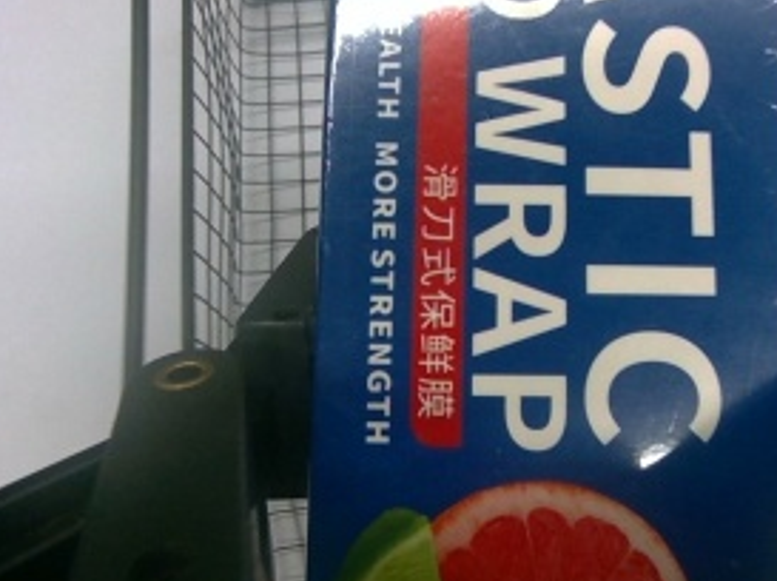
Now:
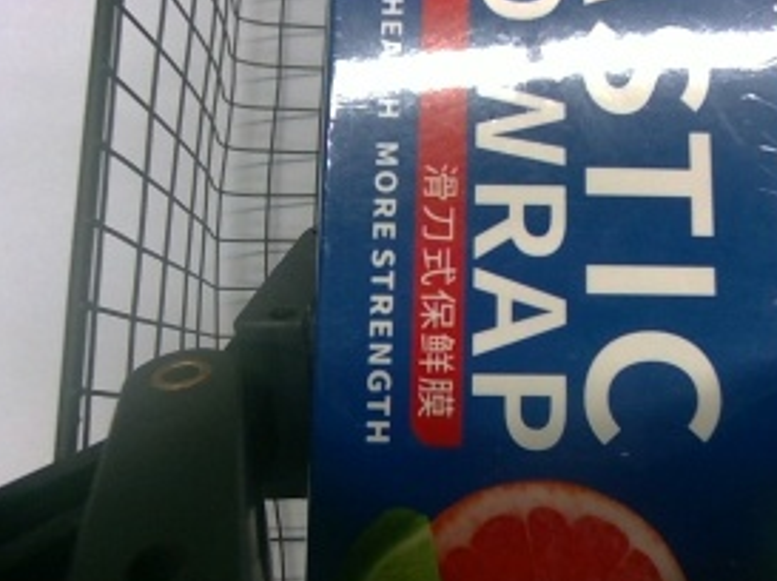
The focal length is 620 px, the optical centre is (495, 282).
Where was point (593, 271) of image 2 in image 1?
moved
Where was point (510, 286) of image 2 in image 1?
moved
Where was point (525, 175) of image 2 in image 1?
moved
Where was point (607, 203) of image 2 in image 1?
moved
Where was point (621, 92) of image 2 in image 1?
moved
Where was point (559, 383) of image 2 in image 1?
moved
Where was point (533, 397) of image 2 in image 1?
moved
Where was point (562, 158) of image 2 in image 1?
moved
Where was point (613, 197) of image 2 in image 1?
moved
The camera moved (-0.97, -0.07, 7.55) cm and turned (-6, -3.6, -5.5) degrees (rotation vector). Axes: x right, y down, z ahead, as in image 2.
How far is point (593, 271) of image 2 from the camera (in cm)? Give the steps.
In image 1: it moved, so can't triangulate
Depth: about 5.8 cm
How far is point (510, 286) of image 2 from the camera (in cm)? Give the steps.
In image 1: it moved, so can't triangulate
Depth: about 5.7 cm
